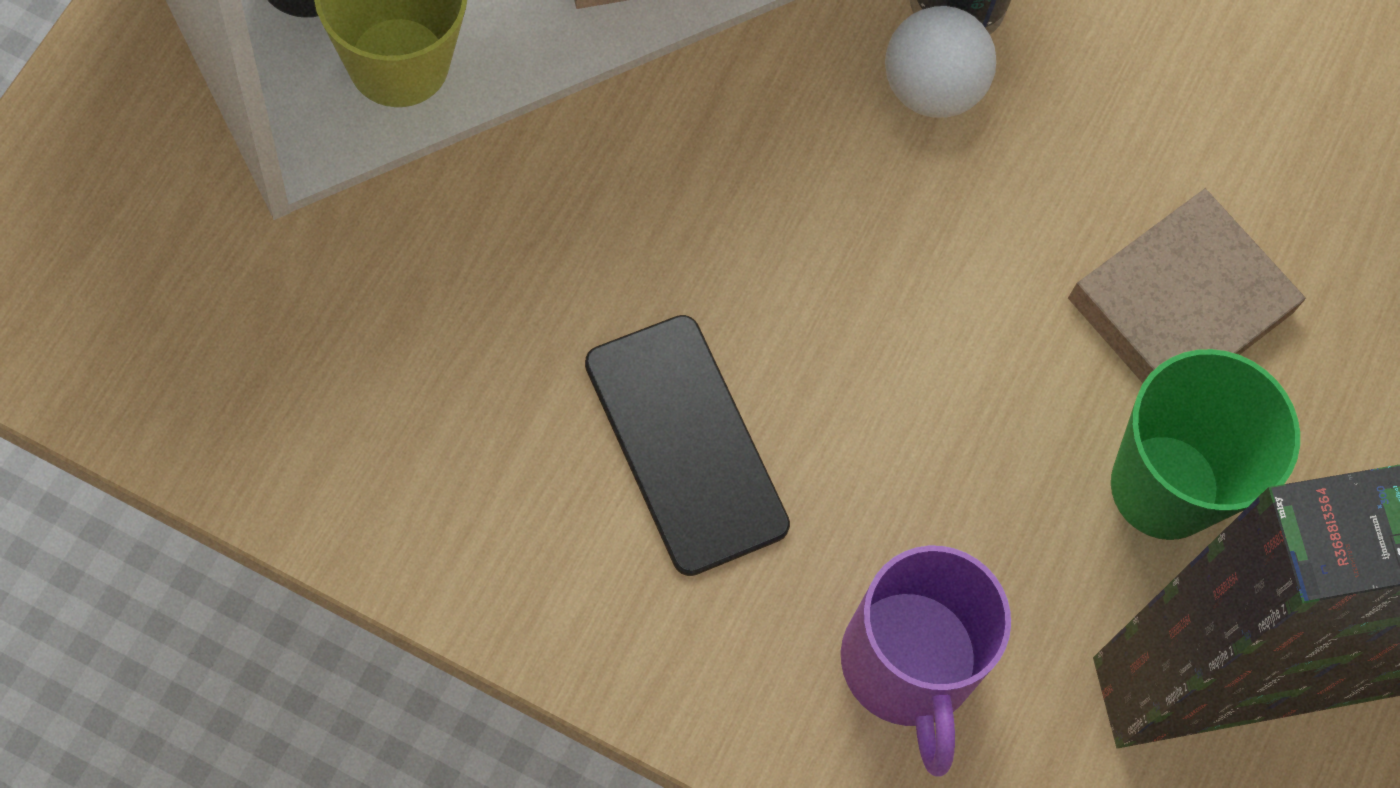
depth of the phone located at (687, 445)
In meters, please. Round it.
Answer:
1.3 m
Estimate depth: the ball located at (940, 62). In meters, please. Round it.
Answer:
1.3 m
The box located at (1186, 289) — depth, in meters? Round it.
Answer:
1.3 m
how much farther is the point at (338, 698) compared to the point at (290, 118)
In meters, please. Round it.
Answer:
0.8 m
Estimate how far from the lens the cup located at (1202, 443) is. In meters, please. Round it.
Answer:
1.3 m
Tell me the distance between the camera and the point at (1078, 117). In meters, please. Round it.
Answer:
1.4 m
Quick one: the point at (1159, 572) or the point at (305, 645), which is farther out from the camera?
Answer:
the point at (305, 645)
If you measured straight from the phone located at (687, 445) to the box located at (1186, 289) with a ruler, what would you get, in meters? Round it.
Answer:
0.3 m
